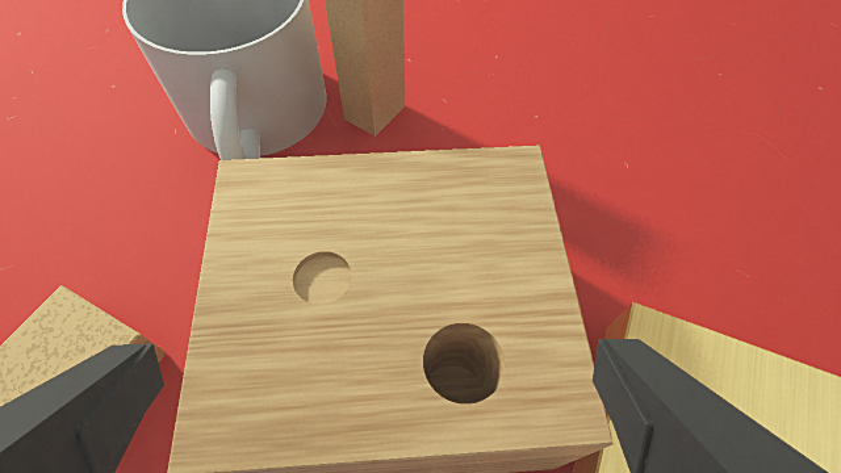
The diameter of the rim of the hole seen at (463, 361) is 2 cm.
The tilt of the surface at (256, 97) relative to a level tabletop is 90 degrees.
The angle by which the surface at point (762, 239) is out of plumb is 90 degrees.
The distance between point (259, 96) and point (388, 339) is 14 cm.
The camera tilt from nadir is 30 degrees.
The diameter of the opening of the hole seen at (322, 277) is 2 cm.
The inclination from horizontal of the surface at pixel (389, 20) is 90 degrees.
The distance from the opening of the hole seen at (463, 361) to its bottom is 5 cm.
